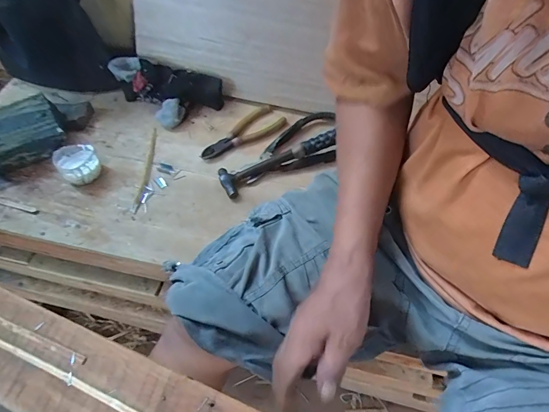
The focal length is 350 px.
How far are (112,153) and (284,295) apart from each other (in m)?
0.396

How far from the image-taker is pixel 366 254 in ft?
1.018

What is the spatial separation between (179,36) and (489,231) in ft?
1.930

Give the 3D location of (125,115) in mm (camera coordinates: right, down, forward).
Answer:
(-269, -163, 635)

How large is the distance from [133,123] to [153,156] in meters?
0.082

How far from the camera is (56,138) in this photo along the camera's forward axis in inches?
21.32

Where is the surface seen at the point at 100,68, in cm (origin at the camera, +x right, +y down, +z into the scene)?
(-32.0, -25.2, 64.6)

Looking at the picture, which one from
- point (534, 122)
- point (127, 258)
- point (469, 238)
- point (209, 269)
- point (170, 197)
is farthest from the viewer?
point (170, 197)

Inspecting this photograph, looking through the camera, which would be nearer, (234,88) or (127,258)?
(127,258)

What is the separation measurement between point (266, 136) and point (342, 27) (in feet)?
1.051

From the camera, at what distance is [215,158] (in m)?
0.581

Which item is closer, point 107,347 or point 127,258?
point 107,347

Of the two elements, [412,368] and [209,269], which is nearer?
[209,269]

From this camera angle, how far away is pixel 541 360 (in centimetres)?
30.4

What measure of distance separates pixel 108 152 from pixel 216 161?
0.182 m

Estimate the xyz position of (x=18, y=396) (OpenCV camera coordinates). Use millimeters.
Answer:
(-214, 159, 293)

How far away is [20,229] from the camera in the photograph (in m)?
0.501

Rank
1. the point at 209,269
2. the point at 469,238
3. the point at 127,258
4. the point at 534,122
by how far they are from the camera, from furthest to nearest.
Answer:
the point at 127,258 → the point at 209,269 → the point at 469,238 → the point at 534,122

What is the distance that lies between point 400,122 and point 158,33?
0.483m

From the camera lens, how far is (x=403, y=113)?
36.2cm

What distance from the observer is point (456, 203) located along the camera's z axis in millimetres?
294

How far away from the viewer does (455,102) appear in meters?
0.253

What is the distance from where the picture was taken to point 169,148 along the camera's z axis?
23.25 inches
